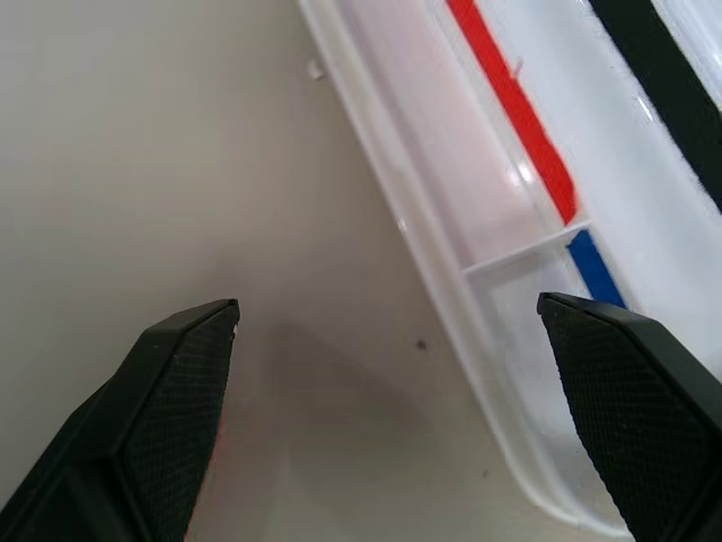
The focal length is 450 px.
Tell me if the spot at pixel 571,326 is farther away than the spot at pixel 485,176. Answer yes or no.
no
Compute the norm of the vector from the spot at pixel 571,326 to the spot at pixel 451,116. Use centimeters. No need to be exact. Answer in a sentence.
A straight line from the spot at pixel 571,326 to the spot at pixel 451,116 would be 6 centimetres long.
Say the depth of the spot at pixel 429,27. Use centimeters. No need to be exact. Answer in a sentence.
Looking through the camera, the spot at pixel 429,27 is about 13 centimetres away.
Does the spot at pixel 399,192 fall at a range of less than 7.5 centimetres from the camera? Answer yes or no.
no
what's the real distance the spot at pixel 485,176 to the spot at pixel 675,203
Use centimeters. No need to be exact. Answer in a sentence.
Taking depth into account, the spot at pixel 485,176 and the spot at pixel 675,203 are 5 centimetres apart.
